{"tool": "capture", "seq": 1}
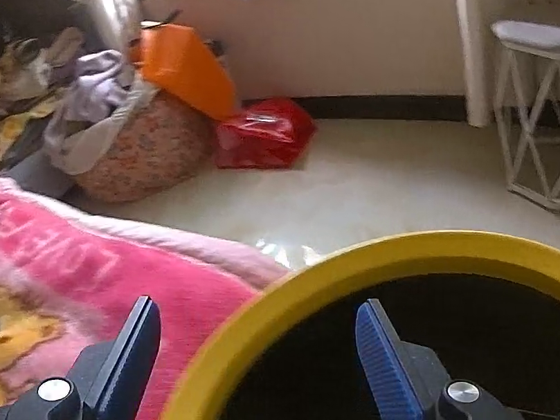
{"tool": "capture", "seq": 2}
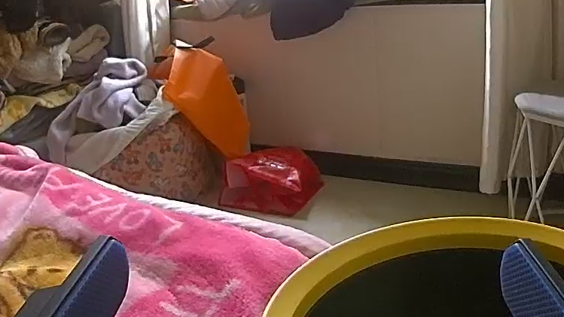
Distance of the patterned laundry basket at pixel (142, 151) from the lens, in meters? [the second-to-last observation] 1.46
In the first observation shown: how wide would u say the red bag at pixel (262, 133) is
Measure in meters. 0.36
